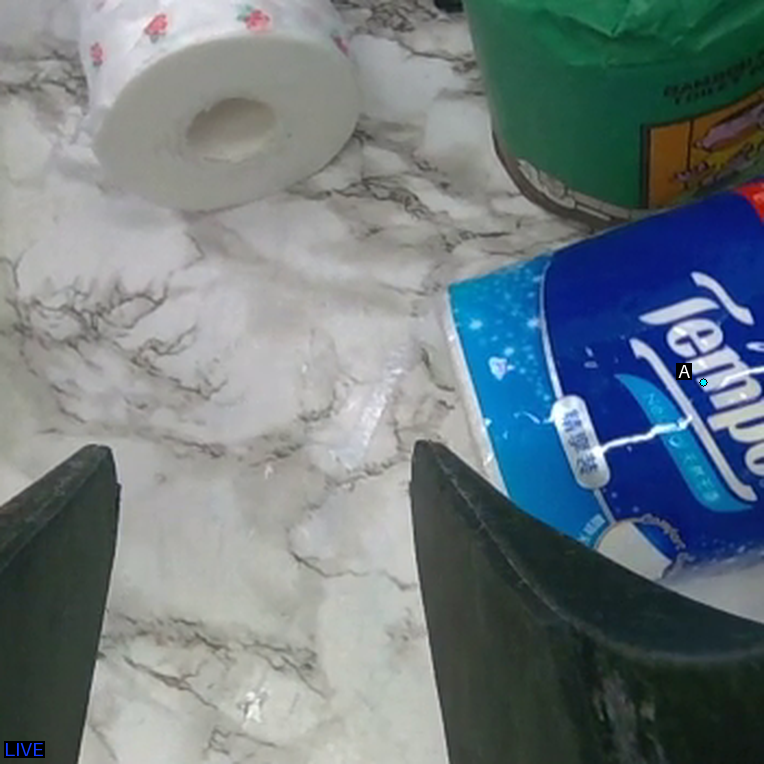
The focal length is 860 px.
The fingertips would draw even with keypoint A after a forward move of 0.05 metres.
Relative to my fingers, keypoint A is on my right.
